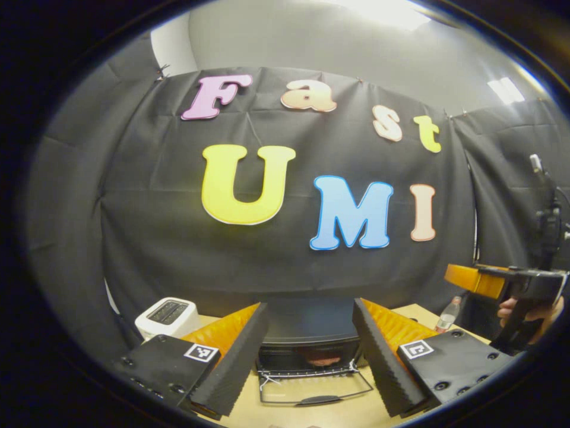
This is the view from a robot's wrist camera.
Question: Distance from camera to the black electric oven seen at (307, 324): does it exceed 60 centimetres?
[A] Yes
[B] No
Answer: B

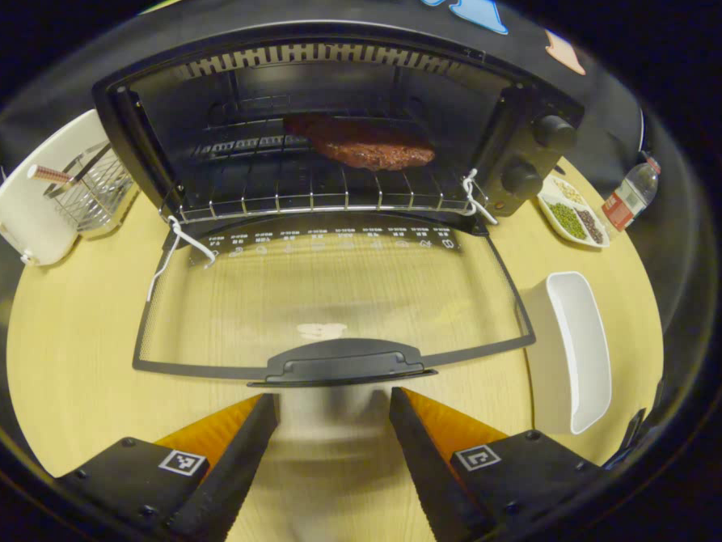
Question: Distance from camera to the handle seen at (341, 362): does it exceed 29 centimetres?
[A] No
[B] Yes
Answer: A

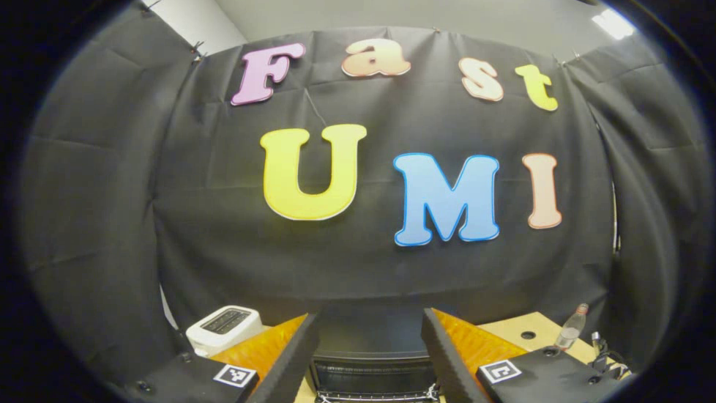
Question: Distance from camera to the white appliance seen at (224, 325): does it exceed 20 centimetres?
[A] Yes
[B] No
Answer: A

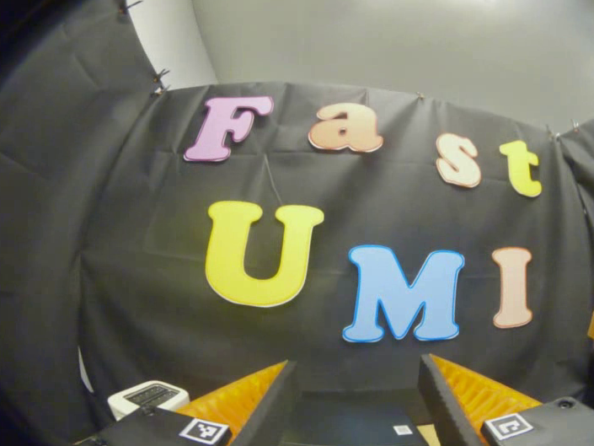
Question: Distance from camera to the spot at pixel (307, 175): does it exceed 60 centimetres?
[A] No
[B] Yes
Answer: B

